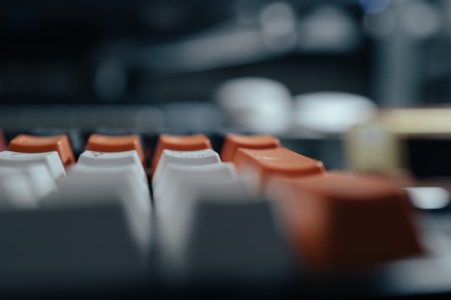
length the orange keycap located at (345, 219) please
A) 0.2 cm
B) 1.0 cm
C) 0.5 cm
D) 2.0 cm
D
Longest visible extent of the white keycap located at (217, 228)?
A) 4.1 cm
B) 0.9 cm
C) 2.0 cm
C
